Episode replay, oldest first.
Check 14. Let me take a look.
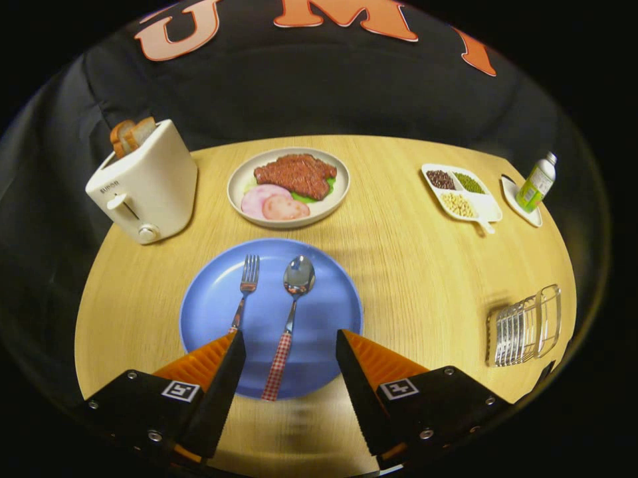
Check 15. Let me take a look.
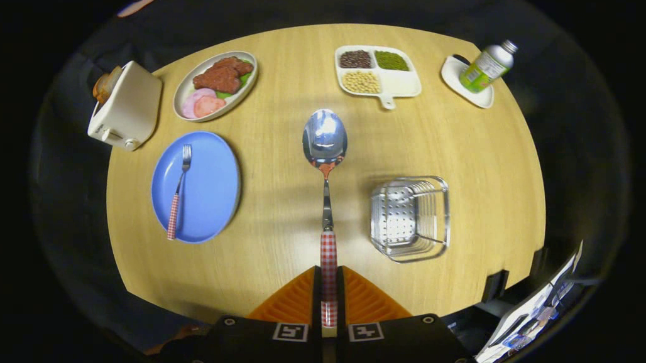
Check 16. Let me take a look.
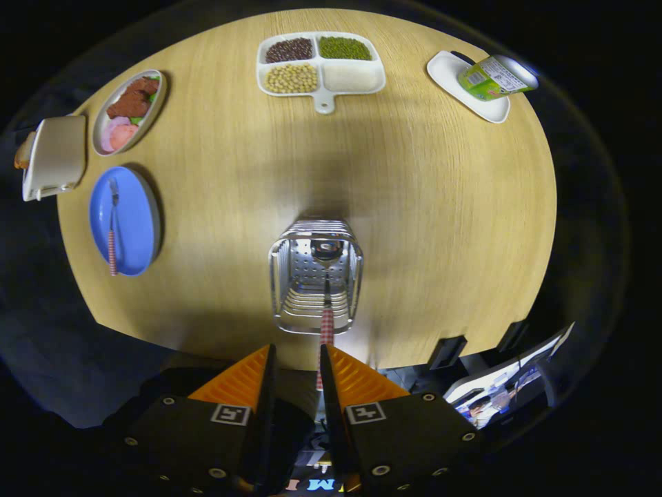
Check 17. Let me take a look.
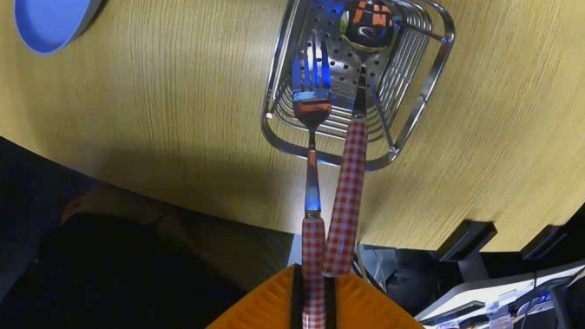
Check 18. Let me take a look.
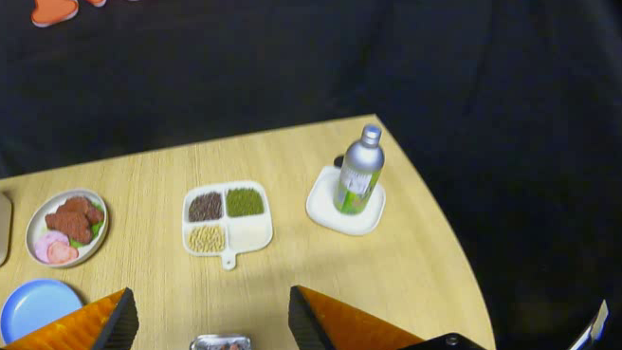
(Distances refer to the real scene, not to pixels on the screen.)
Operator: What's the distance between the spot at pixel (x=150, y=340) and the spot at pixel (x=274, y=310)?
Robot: About 0.195 m
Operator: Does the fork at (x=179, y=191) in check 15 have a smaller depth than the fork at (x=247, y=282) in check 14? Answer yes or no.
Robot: No
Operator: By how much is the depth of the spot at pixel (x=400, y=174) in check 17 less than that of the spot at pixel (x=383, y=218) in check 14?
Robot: 0.057 m
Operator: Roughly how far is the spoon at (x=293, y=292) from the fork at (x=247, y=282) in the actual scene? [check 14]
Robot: About 0.060 m
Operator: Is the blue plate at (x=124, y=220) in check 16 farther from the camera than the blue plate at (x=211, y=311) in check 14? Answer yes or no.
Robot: Yes
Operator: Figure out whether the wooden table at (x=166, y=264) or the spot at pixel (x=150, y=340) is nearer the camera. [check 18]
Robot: The spot at pixel (x=150, y=340)
